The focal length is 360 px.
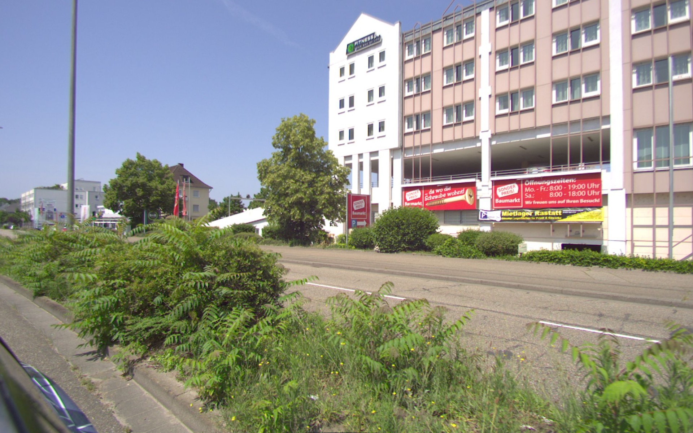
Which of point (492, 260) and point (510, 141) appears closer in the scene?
point (492, 260)

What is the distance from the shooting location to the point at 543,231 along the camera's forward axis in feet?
73.9

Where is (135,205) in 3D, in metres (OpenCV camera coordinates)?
(-26.00, -1.21, 45.53)

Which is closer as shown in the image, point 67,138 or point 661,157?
point 67,138

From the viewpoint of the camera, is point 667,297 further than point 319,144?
No

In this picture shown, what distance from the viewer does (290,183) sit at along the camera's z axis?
22907 mm

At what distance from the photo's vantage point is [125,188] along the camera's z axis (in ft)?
147

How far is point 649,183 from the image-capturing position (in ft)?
61.7

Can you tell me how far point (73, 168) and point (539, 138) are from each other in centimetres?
2439

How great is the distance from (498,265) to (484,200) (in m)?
12.6

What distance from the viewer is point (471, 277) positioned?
10529mm

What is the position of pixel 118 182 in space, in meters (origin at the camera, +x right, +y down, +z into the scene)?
(-28.00, -4.05, 45.20)

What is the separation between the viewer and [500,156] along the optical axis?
97.2 feet

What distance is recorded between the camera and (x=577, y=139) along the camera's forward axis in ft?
77.1

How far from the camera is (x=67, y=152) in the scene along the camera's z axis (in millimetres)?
9611

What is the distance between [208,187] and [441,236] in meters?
66.2

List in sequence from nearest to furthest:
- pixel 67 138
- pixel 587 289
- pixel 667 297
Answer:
pixel 667 297
pixel 587 289
pixel 67 138

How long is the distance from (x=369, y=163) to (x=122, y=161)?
3350cm

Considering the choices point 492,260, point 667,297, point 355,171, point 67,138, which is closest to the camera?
point 667,297

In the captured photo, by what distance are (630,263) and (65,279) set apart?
1551 centimetres

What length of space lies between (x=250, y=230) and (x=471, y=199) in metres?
17.5

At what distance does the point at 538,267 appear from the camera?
12.0 m

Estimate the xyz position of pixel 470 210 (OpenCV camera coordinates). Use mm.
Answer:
(9241, -351, 25727)
